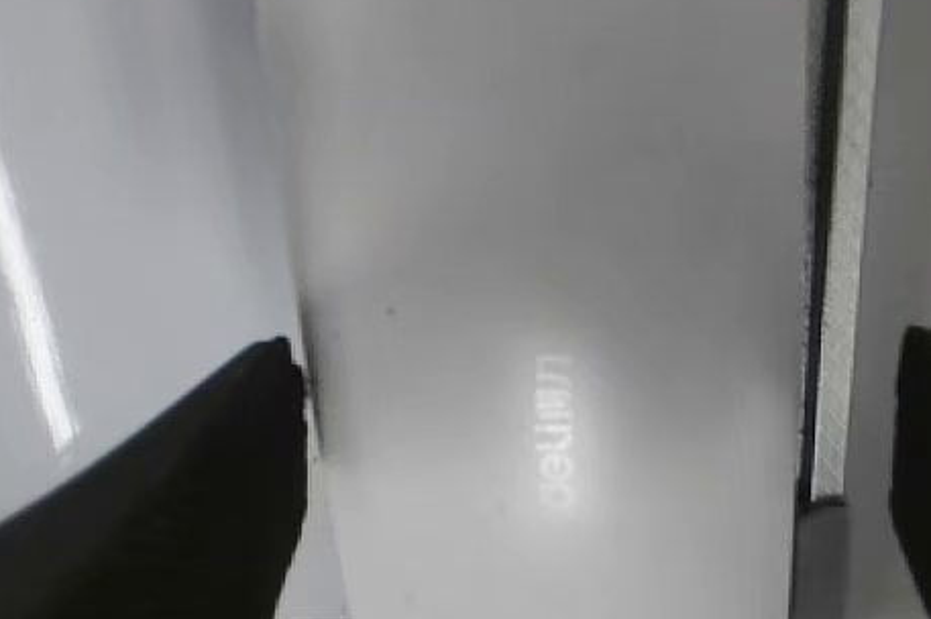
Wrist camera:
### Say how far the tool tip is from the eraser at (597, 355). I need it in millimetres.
6

